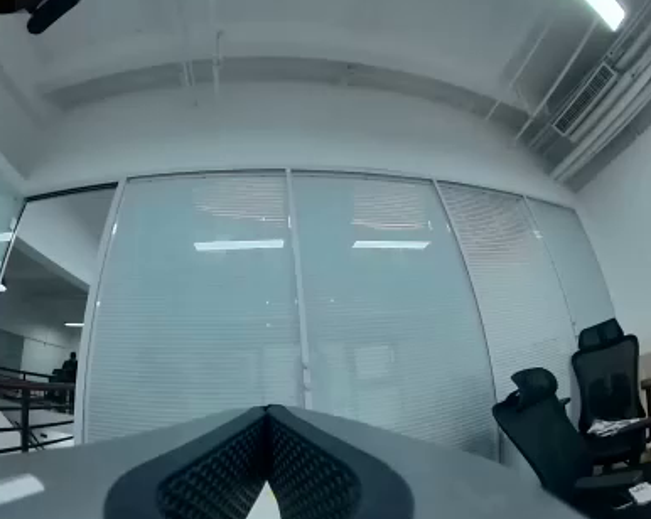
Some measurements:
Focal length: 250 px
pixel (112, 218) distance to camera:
117.7 centimetres
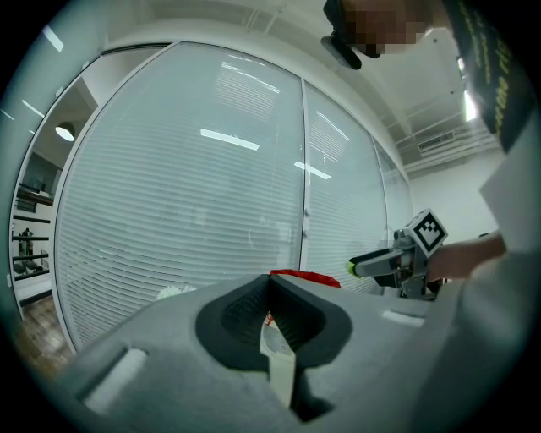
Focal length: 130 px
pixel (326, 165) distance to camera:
67.6 centimetres
